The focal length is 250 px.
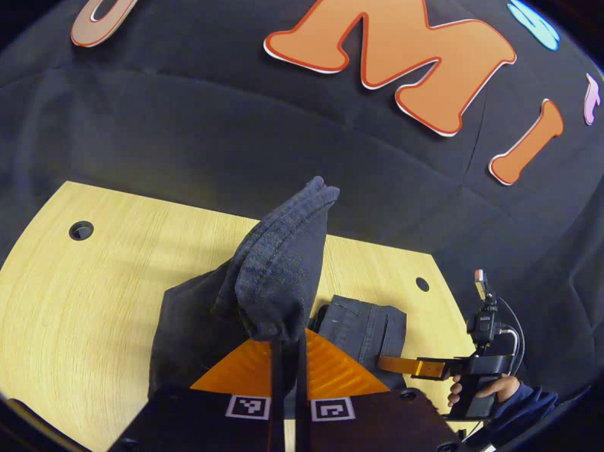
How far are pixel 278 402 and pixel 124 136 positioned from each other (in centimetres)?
52.7

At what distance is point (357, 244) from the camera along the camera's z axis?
2.470 ft

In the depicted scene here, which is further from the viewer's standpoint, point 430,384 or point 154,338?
point 430,384

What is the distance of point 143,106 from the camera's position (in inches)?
12.49

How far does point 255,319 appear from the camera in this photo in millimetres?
129

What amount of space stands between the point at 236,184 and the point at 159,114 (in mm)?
242

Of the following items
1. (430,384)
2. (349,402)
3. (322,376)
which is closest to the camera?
(349,402)

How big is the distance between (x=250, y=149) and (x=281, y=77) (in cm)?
17.3

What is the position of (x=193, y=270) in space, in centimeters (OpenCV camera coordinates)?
(-21.7, 10.1, 44.8)

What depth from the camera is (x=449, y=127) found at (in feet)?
1.33

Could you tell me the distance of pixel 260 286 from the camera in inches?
5.33

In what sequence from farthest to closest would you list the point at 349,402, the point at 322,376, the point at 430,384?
the point at 430,384, the point at 322,376, the point at 349,402

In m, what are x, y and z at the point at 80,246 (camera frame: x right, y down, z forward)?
(-0.450, 0.046, 0.344)

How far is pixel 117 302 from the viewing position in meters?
0.32

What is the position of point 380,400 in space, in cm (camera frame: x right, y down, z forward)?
(3.0, 7.2, 6.4)

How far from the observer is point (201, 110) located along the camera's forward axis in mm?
354

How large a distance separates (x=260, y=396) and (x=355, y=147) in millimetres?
477

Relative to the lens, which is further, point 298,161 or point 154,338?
point 298,161

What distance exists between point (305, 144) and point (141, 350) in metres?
0.51

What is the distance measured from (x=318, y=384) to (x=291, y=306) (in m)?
0.06

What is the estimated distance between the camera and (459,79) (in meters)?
0.30

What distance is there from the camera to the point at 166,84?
29.6 cm

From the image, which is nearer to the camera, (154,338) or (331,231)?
(154,338)
